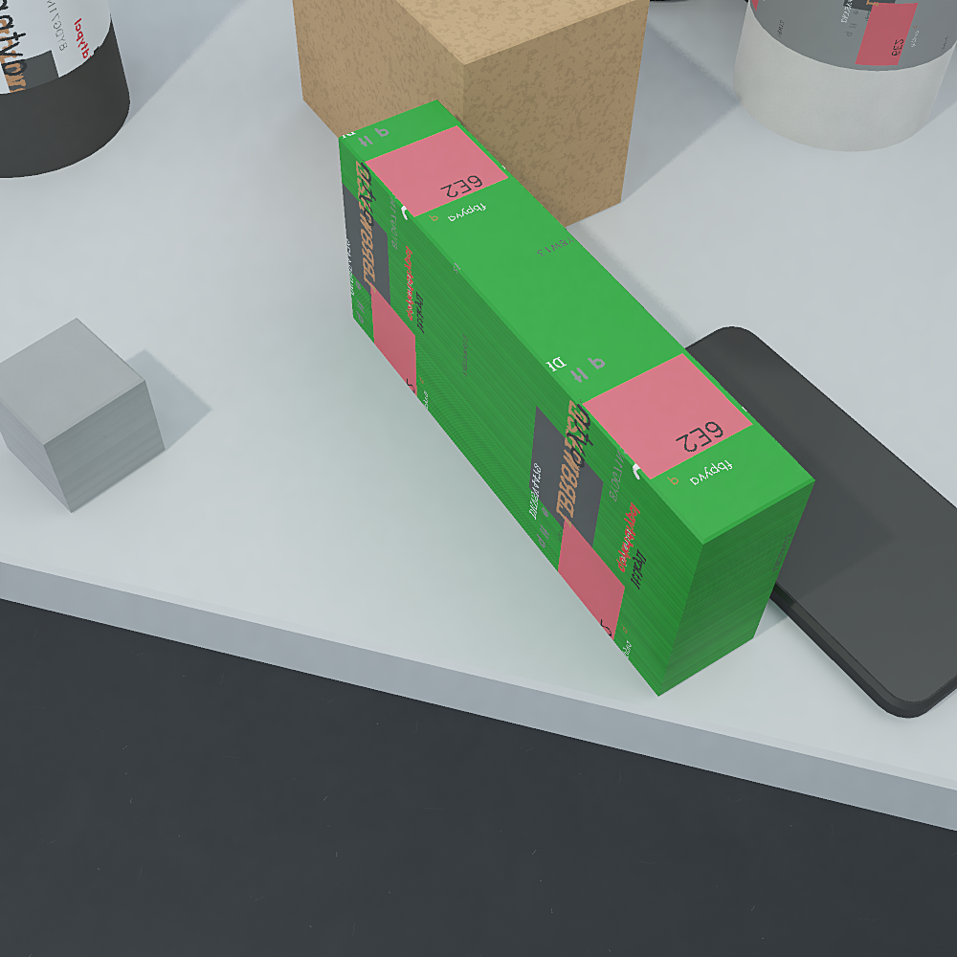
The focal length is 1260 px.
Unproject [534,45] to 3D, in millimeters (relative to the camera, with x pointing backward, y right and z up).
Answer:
(-423, 19, 145)

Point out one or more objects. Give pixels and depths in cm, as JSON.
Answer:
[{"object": "box", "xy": [567, 396], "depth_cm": 34.4}]

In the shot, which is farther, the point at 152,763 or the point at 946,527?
the point at 152,763

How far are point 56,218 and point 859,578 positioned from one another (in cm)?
33.3

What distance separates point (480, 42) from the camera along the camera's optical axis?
417 mm

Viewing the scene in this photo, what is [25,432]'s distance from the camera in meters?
0.40

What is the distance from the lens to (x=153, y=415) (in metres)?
0.42

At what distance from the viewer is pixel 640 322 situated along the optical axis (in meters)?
0.36

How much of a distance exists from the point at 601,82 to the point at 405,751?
2.406ft

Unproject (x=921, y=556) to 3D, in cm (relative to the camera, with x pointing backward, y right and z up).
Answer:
(-40.3, 14.1, -2.5)

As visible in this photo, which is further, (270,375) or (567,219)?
(567,219)

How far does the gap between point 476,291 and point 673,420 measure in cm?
7.1

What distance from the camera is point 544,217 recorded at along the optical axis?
38.3cm

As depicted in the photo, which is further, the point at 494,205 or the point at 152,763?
the point at 152,763

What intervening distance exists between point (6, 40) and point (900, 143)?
36.2 cm

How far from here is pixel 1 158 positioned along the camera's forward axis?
50.6cm

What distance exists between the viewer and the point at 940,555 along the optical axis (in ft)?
1.32

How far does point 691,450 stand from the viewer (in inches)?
13.02
